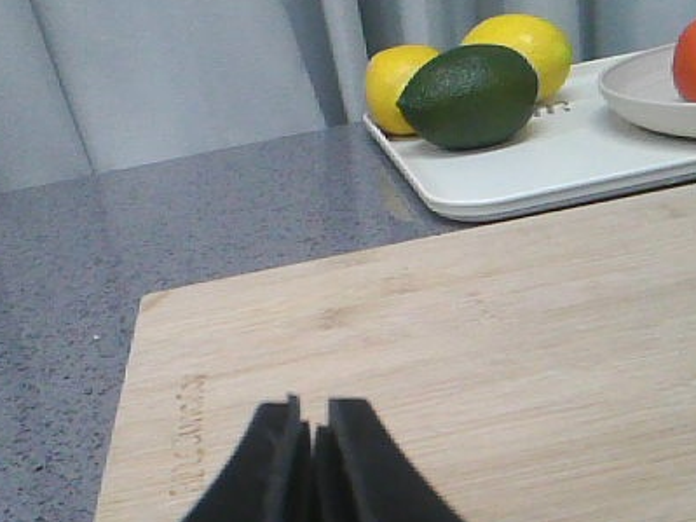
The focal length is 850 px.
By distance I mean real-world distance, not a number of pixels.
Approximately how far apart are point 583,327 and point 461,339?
0.133ft

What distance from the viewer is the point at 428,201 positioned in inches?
17.69

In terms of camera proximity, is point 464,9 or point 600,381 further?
point 464,9

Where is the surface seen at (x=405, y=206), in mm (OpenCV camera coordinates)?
(32, -30, 477)

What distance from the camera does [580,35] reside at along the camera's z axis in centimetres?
72.3

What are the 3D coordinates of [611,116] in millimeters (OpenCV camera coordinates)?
(172, -95, 570)

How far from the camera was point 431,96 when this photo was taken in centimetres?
52.3

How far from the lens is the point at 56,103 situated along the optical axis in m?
0.645

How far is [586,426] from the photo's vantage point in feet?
0.784

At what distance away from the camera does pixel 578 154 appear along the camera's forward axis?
0.508 metres

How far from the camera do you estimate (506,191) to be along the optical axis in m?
0.466

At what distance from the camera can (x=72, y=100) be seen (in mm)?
655

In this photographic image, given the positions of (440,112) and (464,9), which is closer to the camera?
(440,112)

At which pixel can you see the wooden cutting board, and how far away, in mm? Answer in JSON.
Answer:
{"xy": [538, 402], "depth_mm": 253}

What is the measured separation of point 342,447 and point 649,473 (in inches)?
5.49

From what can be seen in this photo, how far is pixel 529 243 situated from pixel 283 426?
0.875 ft

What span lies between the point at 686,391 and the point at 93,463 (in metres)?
0.189

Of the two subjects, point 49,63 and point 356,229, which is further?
point 49,63
